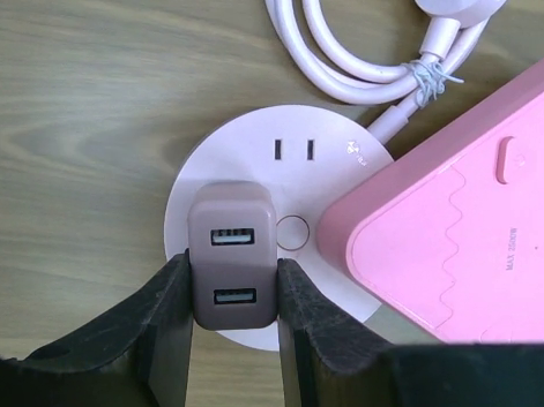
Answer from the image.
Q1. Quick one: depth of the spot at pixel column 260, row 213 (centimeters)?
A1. 13.0

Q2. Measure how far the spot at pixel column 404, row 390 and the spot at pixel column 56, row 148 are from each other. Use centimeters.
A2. 18.9

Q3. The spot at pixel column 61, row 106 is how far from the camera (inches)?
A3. 7.3

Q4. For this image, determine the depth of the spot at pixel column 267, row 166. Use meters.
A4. 0.173

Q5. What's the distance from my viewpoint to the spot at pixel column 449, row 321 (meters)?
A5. 0.160

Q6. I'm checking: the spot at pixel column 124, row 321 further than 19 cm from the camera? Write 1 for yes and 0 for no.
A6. 0

